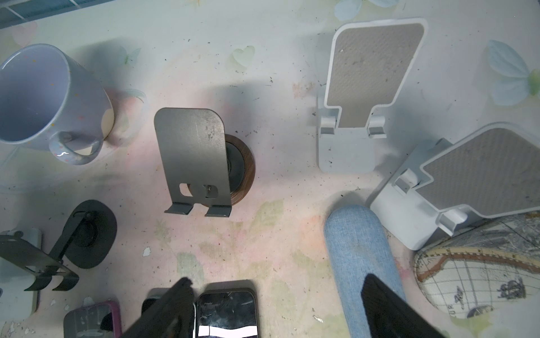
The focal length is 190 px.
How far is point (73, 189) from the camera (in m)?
0.281
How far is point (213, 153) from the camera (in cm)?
18.1
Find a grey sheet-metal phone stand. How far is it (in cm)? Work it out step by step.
Location: (190, 131)
Endpoints: (188, 108), (200, 203)
Apparent span = sqrt((200 - 188)**2 + (203 - 108)**2) = 96 px
Actual span ~ 9.2 cm
Depth = focal length * actual span / apparent span = 190 * 9.2 / 96 = 18.2 cm
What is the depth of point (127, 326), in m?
0.241
